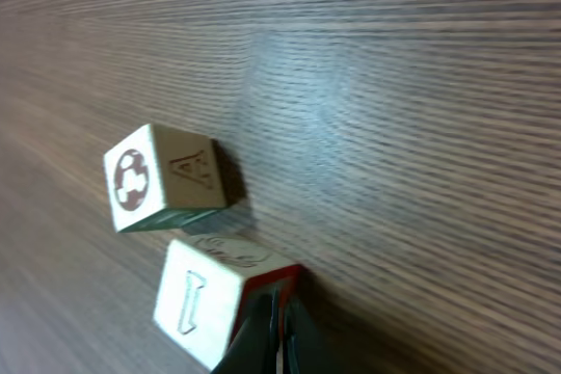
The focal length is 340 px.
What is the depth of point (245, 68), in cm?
13.0
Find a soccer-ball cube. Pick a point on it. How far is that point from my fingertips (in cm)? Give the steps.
Where the fingertips would meet: at (279, 309), depth ≈ 9.5 cm
Soccer-ball cube: at (159, 178), depth ≈ 10.9 cm
Ahead = object depth − fingertip depth = 10.9 − 9.5 = 1.4 cm
Right of the fingertips ≈ -3.9 cm
Down from the fingertips ≈ -3.7 cm
Straight-line distance = √(ahead² + right² + down²) = √(1.4² + (-3.9)² + (-3.7)²) = 5.6 cm
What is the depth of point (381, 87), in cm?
10.1
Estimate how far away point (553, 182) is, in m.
0.077
